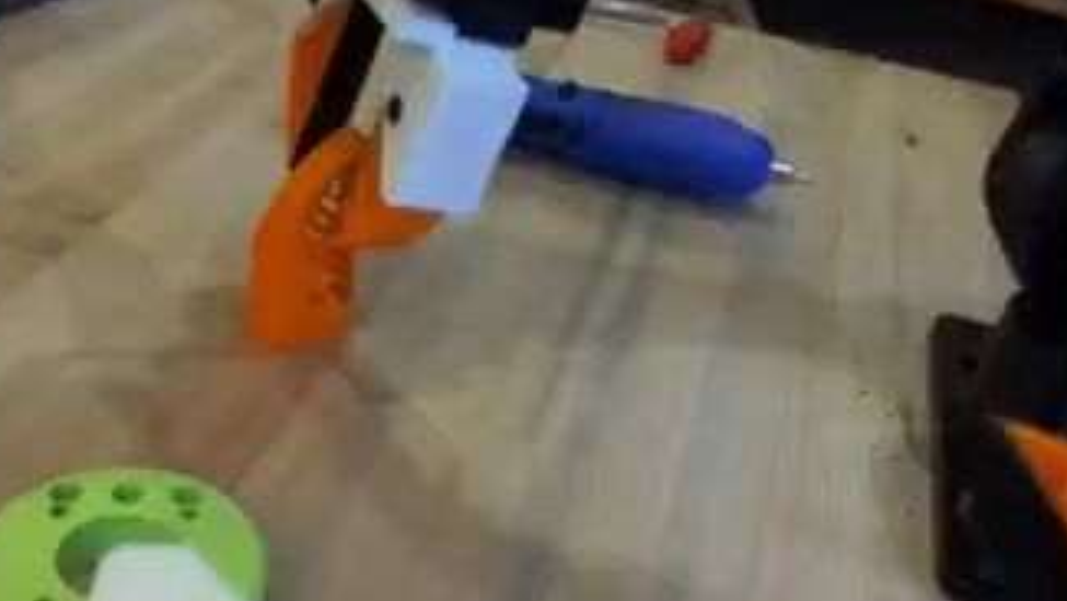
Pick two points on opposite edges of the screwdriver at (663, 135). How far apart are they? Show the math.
Physical span ~ 4.7 cm
Endpoints: (652, 189), (670, 102)
Span in the image = sqrt((670 - 652)**2 + (189 - 102)**2) = 89 px
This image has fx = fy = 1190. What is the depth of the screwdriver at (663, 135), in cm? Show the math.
Distance from the camera = focal length * physical span / span in the image = 1190 * 4.7 / 89 = 62.8 cm
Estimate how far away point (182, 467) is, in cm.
42.9
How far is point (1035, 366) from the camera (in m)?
0.453
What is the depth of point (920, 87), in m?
0.863
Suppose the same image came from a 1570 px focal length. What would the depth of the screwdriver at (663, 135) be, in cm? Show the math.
Distance from the camera = focal length * physical span / span in the image = 1570 * 4.7 / 89 = 82.9 cm
